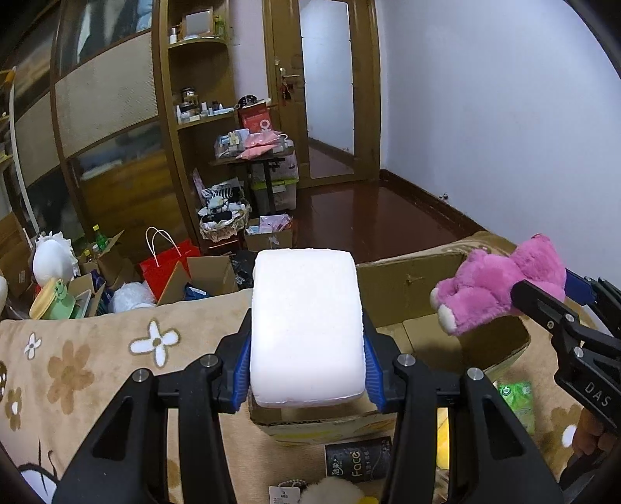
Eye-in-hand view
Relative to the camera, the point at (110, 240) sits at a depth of 0.84 m.
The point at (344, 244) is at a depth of 1.29 m.
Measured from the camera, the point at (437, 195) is 1.48 m away.
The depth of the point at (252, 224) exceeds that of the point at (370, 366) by 1.13 m.
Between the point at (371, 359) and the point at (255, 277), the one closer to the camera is the point at (371, 359).
